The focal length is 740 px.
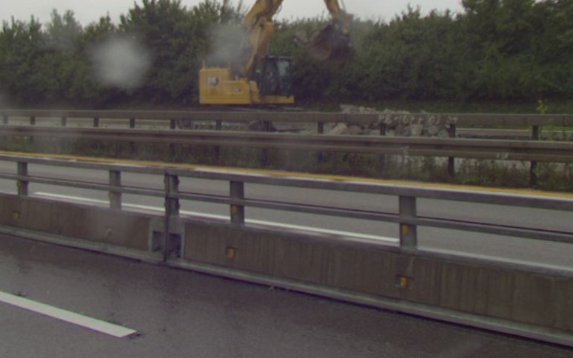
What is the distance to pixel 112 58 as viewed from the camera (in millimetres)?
49671

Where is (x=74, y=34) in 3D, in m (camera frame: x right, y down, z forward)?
(-16.96, -11.16, 56.79)

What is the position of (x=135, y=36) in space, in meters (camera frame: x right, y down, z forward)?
(-10.40, -9.50, 49.49)

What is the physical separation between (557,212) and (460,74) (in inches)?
1198

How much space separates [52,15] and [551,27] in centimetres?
3877

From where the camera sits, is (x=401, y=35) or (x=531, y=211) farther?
(x=401, y=35)

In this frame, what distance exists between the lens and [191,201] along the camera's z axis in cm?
1027

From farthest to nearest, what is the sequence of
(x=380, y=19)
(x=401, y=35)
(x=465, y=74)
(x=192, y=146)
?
(x=380, y=19) → (x=401, y=35) → (x=465, y=74) → (x=192, y=146)

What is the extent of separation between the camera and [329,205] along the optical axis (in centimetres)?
996

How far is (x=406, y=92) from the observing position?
40.8 metres

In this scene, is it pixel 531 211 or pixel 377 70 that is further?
pixel 377 70

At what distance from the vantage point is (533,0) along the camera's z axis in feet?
122

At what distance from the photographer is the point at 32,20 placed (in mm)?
57940

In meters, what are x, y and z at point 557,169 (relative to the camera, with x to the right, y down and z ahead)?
(4.19, -0.18, 12.30)

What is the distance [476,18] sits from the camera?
128 feet

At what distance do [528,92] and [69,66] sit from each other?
3413cm

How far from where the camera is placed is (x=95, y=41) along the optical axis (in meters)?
53.0

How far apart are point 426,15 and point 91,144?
28.8 m

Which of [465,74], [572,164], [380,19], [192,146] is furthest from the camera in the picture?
[380,19]

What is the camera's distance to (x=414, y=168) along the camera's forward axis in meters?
13.5

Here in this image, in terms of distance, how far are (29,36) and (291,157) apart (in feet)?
161

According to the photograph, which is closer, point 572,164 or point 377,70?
point 572,164

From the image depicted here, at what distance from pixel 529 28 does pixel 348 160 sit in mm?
26570
